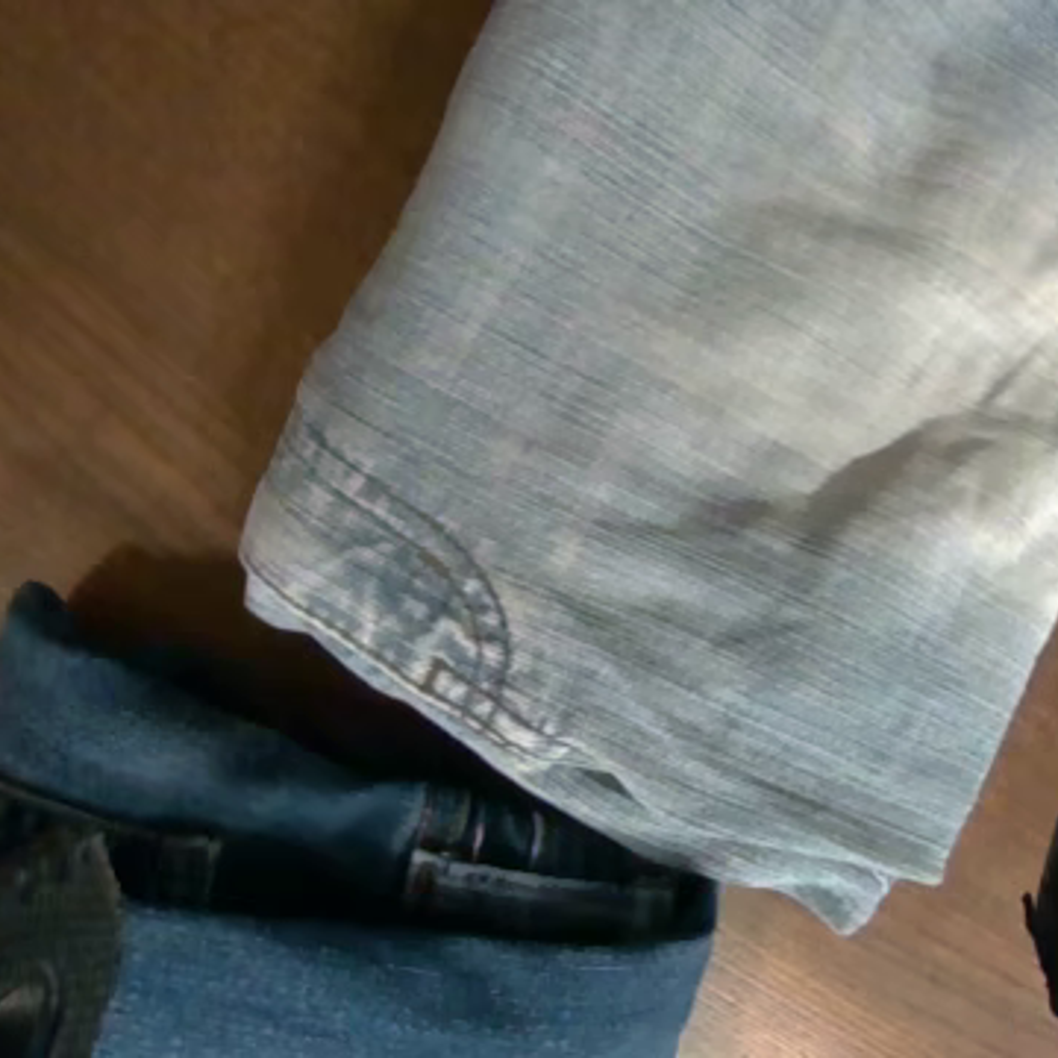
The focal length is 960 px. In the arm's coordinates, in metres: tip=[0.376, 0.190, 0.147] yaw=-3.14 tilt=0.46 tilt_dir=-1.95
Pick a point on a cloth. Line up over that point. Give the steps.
Cloth: at (756, 357)
Where the gripper would land: (494, 674)
Offset right in the picture: about 0.056 m
Offset up in the picture: about 0.069 m
Picture right, in the arm's axes = (cos(yaw), sin(yaw)) = (cos(-3.14), sin(-3.14)) = (-1.000, -0.002)
Picture up, in the arm's axes = (-sin(yaw), cos(yaw)) = (0.002, -1.000)
Move = offset right * picture right + offset up * picture up = 0.056 * (-1.000, -0.002) + 0.069 * (0.002, -1.000) = (-0.056, -0.069) m
Goal = tip + move = (0.376, 0.190) + (-0.056, -0.069) = (0.320, 0.121) m
Distance to move = sqrt((-0.056)^2 + (-0.069)^2) = 0.089 m
Already lined up (within 0.02 m)? 0.089 >= 0.02, so no
